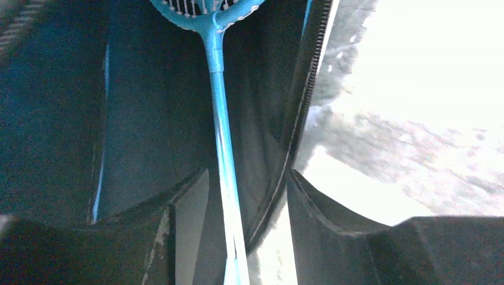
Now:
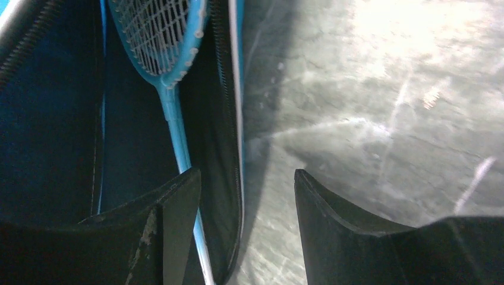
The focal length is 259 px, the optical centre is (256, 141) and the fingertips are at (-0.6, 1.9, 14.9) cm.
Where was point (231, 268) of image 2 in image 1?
[253, 242]
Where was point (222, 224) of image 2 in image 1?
[250, 193]
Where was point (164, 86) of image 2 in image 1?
[216, 28]
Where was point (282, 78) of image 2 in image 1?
[366, 36]
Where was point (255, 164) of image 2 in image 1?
[307, 134]
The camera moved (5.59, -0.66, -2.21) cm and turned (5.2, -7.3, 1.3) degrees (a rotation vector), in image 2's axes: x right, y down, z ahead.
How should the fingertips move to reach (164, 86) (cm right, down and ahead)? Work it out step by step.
Same point in image 1: (216, 28)
Lens distortion: small
With the camera's turn undone = (216, 28) rotated by (-5.2, 7.3, -1.3) degrees = (248, 57)
Disparity in x = 248 - 164 = 84 px
Pixels from centre = 248 - 256 = -8 px
Depth = (focal length × move right - pixels from centre × move ahead) / disparity = (259 × 5.59 - (-8) × (-2.21)) / 84 = (1447.81 - 17.68) / 84 = 1430.13 / 84 = 17.0 cm
Right of the camera = (x - centre x) × depth / focal length = (164 - 256) × 17.0 / 259 = -6.0 cm
Down from the camera = (y - centre y) × depth / focal length = (86 - 141) × 17.0 / 259 = -3.6 cm
Offset = (right, down, depth) - fingertips = (-6.0, -3.6, 17.0) - (-0.6, 1.9, 14.9) = (-5.4, -5.5, 2.1) cm
Is that point where the fingertips would close? no
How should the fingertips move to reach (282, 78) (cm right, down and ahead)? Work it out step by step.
Same point in image 1: (366, 36)
Lens distortion: small
With the camera's turn undone = (366, 36) rotated by (-5.2, 7.3, -1.3) degrees = (401, 54)
Disparity in x = 401 - 282 = 119 px
Pixels from centre = 401 - 256 = 145 px
Depth = (focal length × move right - pixels from centre × move ahead) / disparity = (259 × 5.59 - 145 × (-2.21)) / 119 = (1447.81 - (-320.45)) / 119 = 1768.26 / 119 = 14.9 cm
Right of the camera = (x - centre x) × depth / focal length = (282 - 256) × 14.9 / 259 = 1.5 cm
Down from the camera = (y - centre y) × depth / focal length = (78 - 141) × 14.9 / 259 = -3.6 cm
Offset = (right, down, depth) - fingertips = (1.5, -3.6, 14.9) - (-0.6, 1.9, 14.9) = (2.1, -5.5, 0.0) cm
Is that point where the fingertips would close? no
